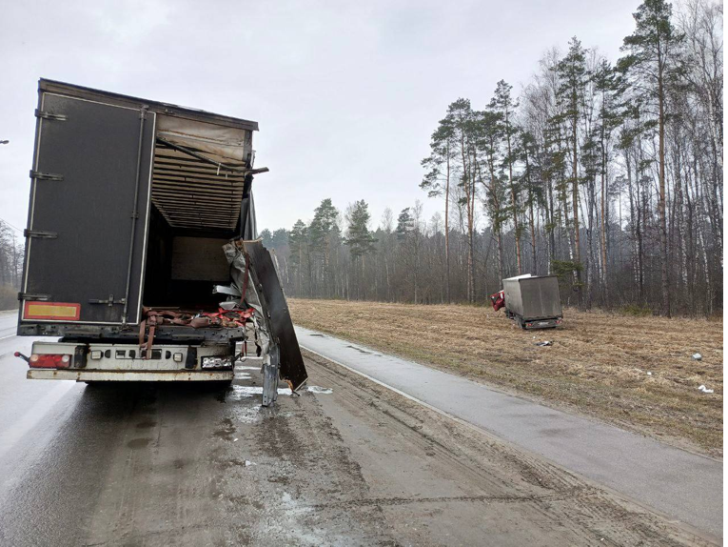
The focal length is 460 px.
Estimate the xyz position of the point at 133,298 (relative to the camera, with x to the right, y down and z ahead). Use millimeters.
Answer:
(-2451, 269, 4872)

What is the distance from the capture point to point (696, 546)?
2.95m

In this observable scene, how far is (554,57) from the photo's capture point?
99.0 feet

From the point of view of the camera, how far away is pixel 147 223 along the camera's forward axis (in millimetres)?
4920

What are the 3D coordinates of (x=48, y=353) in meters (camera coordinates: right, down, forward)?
(-3.31, 0.83, 4.79)

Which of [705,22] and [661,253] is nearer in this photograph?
[705,22]

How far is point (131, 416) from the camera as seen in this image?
5529 millimetres

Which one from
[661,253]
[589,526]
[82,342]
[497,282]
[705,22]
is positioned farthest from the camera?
[497,282]

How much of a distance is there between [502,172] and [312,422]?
31.6m

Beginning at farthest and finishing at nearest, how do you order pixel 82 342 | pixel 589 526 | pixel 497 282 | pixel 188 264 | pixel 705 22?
pixel 497 282 → pixel 705 22 → pixel 188 264 → pixel 82 342 → pixel 589 526

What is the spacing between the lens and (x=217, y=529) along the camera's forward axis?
9.69ft

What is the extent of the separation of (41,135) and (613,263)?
37.0 metres

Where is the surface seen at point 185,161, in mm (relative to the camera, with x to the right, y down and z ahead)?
(-2461, -1538, 6306)

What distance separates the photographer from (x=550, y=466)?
425 centimetres

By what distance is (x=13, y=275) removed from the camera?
133 feet

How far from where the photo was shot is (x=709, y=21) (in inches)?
840

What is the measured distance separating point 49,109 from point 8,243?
54981 mm

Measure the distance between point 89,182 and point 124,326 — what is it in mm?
1535

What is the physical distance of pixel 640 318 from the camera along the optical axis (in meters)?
21.4

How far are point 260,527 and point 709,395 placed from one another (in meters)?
7.80

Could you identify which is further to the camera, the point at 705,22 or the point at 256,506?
the point at 705,22

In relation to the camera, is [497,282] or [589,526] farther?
[497,282]

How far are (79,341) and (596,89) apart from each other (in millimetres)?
31424
